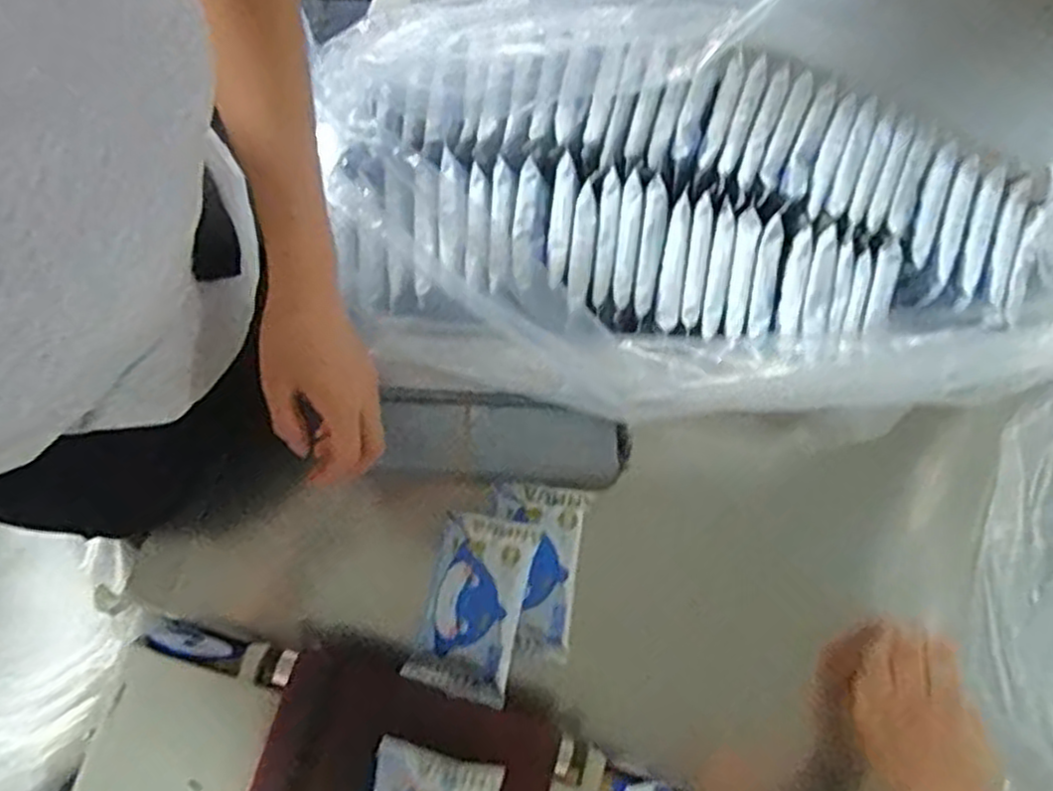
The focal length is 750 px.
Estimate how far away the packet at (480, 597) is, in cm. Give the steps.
Endpoints: (500, 519), (451, 693)
True size ≈ 14.5 cm
Size in the image = sqrt((500 - 451)^2 + (693 - 519)^2) = 181 px
Depth = focal length * true size / size in the image = 750 * 14.5 / 181 = 60.1 cm
